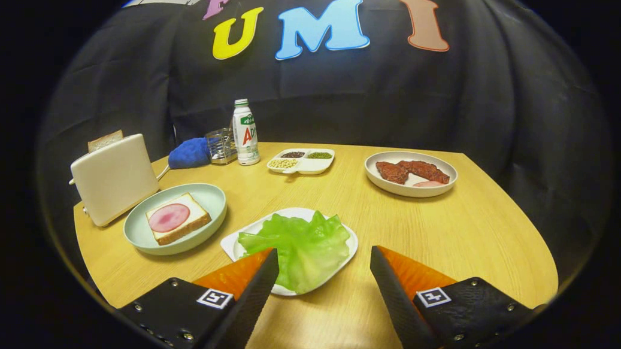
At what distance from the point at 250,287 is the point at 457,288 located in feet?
0.341

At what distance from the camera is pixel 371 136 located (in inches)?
26.53

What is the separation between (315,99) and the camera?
0.715 m

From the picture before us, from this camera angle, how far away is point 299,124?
77.9 centimetres

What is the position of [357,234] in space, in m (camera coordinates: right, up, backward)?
(0.065, -0.097, -0.256)

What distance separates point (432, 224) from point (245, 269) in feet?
0.890

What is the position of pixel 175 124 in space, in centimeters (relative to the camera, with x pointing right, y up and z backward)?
(-86.5, 35.7, -98.7)

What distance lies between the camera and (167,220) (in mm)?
260

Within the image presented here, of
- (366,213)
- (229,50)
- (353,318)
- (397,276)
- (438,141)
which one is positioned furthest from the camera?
(229,50)

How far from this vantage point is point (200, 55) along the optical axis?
770 mm

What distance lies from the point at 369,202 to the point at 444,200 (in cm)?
15.0

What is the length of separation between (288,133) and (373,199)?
0.569 meters

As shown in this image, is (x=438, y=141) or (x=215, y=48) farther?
(x=215, y=48)

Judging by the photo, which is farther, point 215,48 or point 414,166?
point 215,48

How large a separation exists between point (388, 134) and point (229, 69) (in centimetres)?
80.8

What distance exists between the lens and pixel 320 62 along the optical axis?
64.5 cm

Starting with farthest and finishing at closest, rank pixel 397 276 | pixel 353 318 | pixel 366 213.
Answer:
1. pixel 366 213
2. pixel 353 318
3. pixel 397 276

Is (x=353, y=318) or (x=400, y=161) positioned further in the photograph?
(x=400, y=161)

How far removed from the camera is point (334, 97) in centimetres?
69.1

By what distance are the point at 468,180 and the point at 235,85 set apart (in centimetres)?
98.6

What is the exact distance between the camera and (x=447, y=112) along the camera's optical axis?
47.2 cm

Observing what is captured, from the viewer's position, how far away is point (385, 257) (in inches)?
4.49

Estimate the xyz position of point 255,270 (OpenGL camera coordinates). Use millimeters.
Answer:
(-35, -67, -103)
